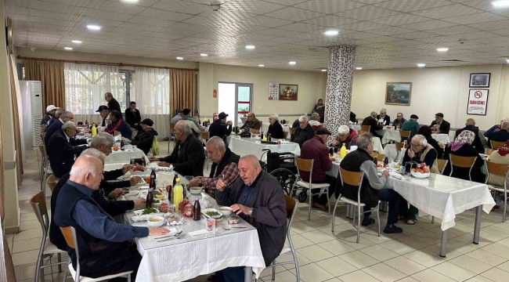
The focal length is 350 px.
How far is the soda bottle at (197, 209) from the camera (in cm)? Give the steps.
Endpoints: (197, 198), (196, 220)
Physical size ≈ 16.3 cm
Size in pixels = √((197 − 196)² + (220 − 198)²) = 22 px
Distance from the camera = focal length × physical size / size in pixels = 350 × 16.3 / 22 = 259.3 cm
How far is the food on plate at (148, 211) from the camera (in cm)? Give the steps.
Endpoints: (141, 211), (157, 210)
Physical size ≈ 12.1 cm
Size in pixels = √((157 − 141)² + (211 − 210)²) = 16 px
Distance from the camera = focal length × physical size / size in pixels = 350 × 12.1 / 16 = 264.7 cm
